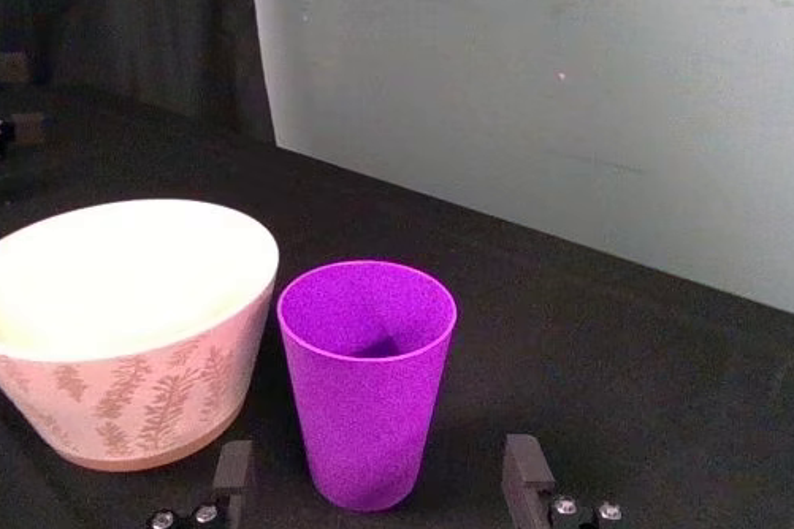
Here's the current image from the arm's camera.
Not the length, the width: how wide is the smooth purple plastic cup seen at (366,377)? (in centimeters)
Approx. 5.6cm
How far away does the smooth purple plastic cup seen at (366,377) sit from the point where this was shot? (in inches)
Approx. 8.1in
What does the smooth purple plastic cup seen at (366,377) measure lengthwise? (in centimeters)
Approx. 10.0cm
